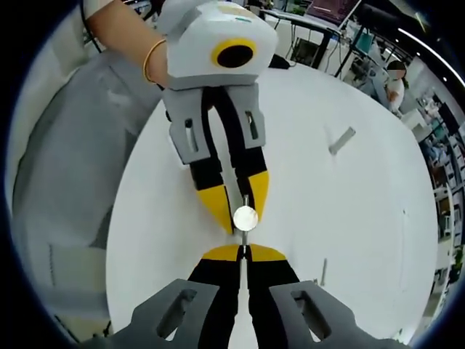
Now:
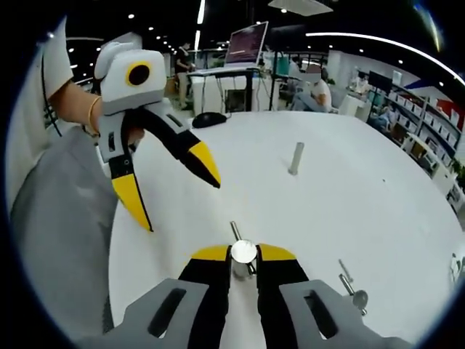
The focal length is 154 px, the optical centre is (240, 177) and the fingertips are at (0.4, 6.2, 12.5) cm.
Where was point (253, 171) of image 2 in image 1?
[296, 133]
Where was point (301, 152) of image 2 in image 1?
[349, 139]
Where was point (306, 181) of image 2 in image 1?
[340, 169]
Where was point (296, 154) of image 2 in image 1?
[344, 137]
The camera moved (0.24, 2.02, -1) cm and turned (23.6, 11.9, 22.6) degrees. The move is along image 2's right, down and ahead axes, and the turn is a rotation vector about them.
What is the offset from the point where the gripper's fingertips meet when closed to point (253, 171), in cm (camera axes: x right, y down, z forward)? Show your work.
Match in image 1: (296, 133)
Lens distortion: too large to triangulate
Depth by eye ~ 28.1 cm
Right of the camera ~ 2.5 cm
Down from the camera ~ -0.9 cm
Offset = (right, down, depth) - fingertips = (2.5, -0.9, 28.1) - (0.4, 6.2, 12.5) = (2.1, -7.1, 15.6) cm
Between the fingers? no
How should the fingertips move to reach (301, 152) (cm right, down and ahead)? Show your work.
Match in image 1: (349, 139)
Lens distortion: too large to triangulate
Depth by eye ~ 25.1 cm
Right of the camera ~ 10.7 cm
Down from the camera ~ -4.3 cm
Offset = (right, down, depth) - fingertips = (10.7, -4.3, 25.1) - (0.4, 6.2, 12.5) = (10.3, -10.5, 12.6) cm
Between the fingers? no
